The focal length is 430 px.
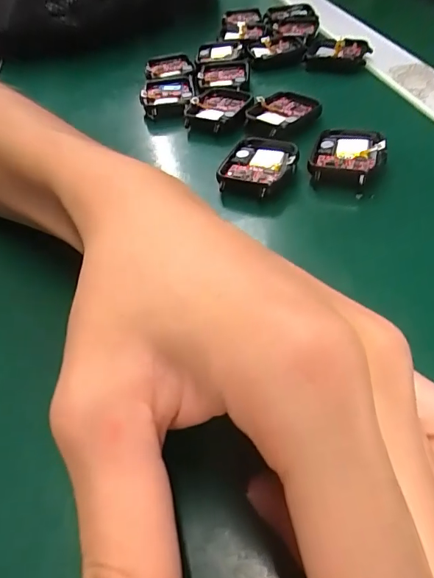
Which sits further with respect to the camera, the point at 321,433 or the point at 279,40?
the point at 279,40

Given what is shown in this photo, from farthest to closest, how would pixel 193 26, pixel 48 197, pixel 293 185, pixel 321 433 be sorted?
1. pixel 193 26
2. pixel 293 185
3. pixel 48 197
4. pixel 321 433

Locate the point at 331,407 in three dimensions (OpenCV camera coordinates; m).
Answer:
(0.020, 0.021, 0.076)

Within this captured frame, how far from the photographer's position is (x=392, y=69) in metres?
0.31

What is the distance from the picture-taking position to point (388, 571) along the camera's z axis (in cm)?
6.8

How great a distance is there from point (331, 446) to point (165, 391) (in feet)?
0.14

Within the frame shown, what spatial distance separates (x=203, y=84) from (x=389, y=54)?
146mm

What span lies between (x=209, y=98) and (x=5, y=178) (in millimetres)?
163

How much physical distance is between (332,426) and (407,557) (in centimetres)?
2.3

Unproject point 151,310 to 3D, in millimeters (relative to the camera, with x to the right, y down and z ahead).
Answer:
(-16, 5, 101)

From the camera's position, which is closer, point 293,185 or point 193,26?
point 293,185

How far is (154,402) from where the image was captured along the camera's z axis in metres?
0.10

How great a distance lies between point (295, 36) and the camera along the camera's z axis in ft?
1.20

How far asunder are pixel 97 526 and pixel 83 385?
1.14 inches

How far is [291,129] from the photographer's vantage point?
26.3cm

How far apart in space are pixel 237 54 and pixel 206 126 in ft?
0.36

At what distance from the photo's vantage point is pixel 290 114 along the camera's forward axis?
10.71 inches

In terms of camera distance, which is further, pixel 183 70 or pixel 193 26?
pixel 193 26

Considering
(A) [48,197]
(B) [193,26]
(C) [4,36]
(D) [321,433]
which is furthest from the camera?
(B) [193,26]

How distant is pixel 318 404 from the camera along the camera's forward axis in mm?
76

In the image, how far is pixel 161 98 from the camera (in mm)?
304

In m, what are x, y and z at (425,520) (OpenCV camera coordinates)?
(0.041, 0.046, 0.085)

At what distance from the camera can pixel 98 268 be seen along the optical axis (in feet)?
0.40
